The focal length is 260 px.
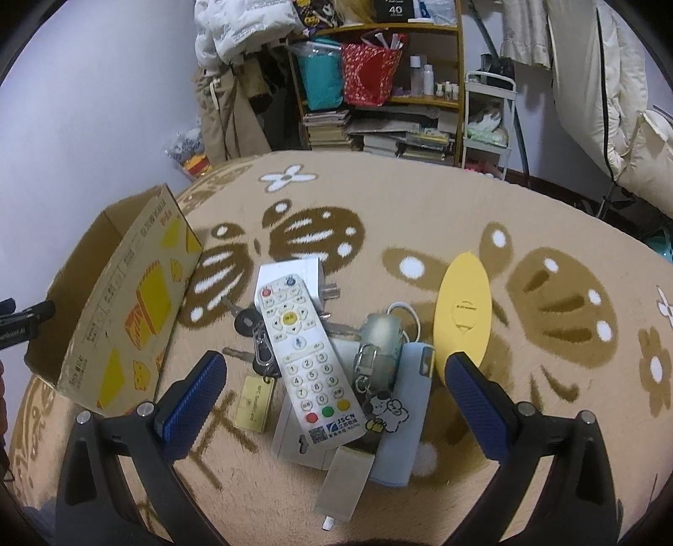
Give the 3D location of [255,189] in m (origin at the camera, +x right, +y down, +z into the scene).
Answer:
(-0.136, -0.152, 0.409)

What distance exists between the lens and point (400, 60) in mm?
718

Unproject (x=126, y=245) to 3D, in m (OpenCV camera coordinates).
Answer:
(-0.189, -0.031, 0.178)

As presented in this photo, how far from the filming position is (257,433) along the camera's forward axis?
175 mm

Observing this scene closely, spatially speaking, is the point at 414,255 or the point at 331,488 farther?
the point at 414,255

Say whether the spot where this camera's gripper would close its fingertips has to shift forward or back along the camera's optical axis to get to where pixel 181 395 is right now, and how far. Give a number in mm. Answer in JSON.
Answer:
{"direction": "back", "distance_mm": 60}

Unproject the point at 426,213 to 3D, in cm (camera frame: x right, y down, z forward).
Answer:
(11.7, -8.3, 31.1)

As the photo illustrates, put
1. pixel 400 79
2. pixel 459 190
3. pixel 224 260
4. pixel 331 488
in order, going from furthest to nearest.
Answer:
pixel 400 79, pixel 459 190, pixel 224 260, pixel 331 488

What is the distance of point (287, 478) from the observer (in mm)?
150

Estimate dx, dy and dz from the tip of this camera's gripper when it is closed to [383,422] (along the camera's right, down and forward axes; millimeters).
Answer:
(30, 56, 18)

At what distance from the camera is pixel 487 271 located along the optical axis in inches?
9.38

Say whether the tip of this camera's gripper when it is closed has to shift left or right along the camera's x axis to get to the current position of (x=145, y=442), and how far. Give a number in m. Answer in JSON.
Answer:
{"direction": "left", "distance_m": 0.053}

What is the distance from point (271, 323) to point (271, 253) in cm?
12.2

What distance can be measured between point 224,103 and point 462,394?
122.0 cm

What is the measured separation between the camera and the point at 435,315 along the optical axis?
0.219 meters

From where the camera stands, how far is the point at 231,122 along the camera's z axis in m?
0.940

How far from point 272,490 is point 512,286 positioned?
288mm

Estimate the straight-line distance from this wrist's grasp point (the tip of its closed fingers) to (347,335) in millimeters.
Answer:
93

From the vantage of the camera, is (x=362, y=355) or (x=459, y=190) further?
(x=459, y=190)

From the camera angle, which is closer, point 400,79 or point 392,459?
point 392,459

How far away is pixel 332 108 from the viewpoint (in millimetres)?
925

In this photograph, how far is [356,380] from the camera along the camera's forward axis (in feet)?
0.528

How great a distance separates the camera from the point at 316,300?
22.8cm

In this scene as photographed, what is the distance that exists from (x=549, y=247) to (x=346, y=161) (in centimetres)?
36.3

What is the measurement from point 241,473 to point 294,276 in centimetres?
17.7

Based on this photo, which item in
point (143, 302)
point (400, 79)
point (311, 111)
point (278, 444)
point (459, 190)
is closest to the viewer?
point (278, 444)

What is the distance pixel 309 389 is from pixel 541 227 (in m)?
0.356
